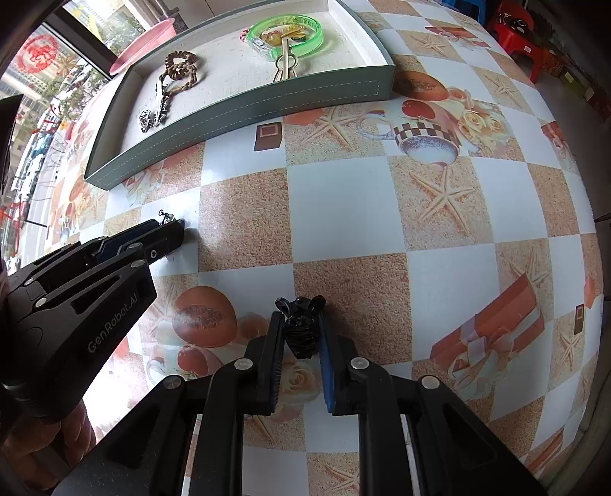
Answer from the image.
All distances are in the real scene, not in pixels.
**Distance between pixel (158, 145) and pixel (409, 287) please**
About 211 millimeters.

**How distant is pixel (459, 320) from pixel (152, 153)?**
Best guess: 260 millimeters.

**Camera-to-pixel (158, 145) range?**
The depth is 150 millimeters.

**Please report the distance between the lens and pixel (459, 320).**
It's about 114 millimeters away.

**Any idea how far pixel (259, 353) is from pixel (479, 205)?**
Around 156 millimeters.

